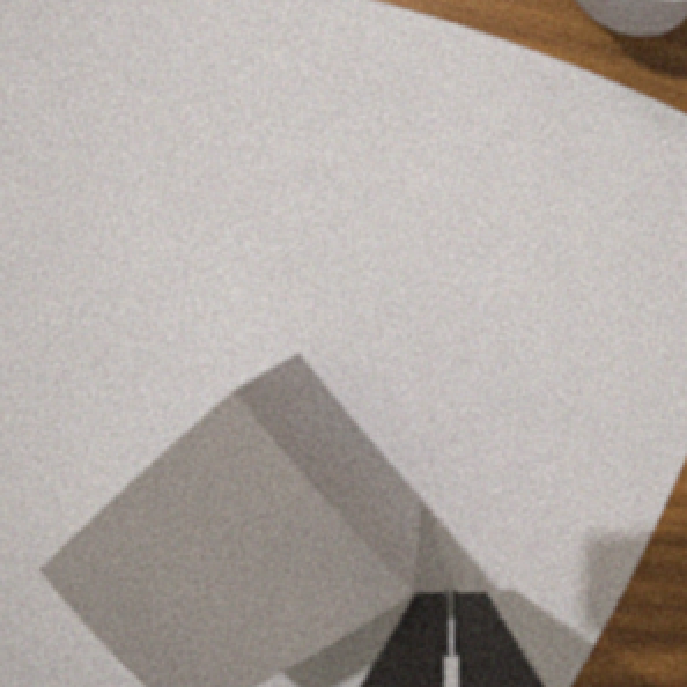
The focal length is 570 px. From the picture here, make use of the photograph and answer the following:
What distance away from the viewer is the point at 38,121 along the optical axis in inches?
5.50

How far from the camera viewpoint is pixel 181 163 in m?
0.133

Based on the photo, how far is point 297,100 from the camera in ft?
0.414

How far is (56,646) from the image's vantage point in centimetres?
16.4

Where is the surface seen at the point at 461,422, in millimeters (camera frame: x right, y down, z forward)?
(27, 18, 129)

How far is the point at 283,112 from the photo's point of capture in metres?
0.127

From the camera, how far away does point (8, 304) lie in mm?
148

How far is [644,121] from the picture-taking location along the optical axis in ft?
0.367

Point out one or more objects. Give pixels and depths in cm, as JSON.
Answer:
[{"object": "block", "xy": [244, 544], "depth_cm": 9.5}]

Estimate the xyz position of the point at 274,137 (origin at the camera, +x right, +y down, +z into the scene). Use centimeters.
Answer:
(-1.8, -4.8, 12.8)

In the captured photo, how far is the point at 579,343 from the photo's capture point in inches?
4.79
